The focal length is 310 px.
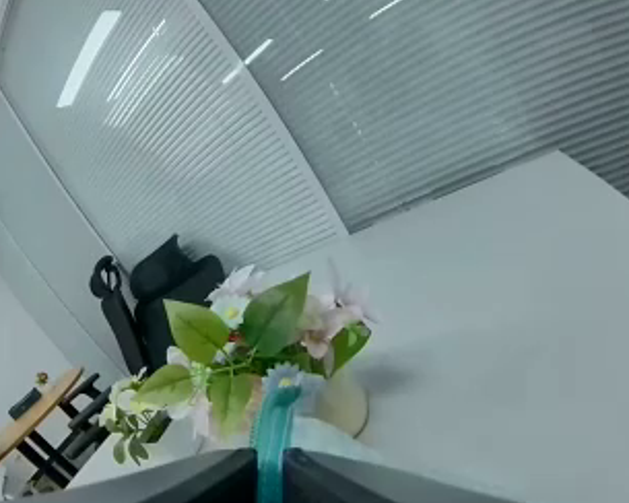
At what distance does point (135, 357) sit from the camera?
3.880ft

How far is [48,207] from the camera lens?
1350mm

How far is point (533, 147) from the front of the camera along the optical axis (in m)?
0.673

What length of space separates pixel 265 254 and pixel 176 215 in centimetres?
37.9

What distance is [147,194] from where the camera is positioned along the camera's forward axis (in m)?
1.091

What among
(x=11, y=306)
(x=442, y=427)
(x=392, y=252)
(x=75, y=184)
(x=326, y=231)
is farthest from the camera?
(x=11, y=306)

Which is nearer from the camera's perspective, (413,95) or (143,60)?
(413,95)

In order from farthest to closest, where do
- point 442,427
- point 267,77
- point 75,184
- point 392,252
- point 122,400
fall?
point 75,184, point 267,77, point 392,252, point 122,400, point 442,427

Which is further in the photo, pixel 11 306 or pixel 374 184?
pixel 11 306

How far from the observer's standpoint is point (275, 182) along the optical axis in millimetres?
917

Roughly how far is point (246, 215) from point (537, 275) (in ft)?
2.707

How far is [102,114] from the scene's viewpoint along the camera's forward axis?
98.3 cm

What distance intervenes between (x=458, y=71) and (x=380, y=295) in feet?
1.820

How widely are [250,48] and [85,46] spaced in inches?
26.88

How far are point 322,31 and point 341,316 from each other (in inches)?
29.39

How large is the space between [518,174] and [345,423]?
0.634 metres

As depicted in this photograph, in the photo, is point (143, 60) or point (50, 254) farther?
point (50, 254)

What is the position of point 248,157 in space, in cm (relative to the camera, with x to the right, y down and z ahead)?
(-19.0, -28.2, 90.5)

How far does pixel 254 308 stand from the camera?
0.233 m

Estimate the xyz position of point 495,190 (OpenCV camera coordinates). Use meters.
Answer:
(0.378, -0.132, 0.622)

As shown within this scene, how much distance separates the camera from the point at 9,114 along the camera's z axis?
3.703 feet

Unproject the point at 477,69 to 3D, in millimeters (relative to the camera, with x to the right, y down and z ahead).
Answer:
(373, -415, 644)

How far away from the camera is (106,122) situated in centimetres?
99.3
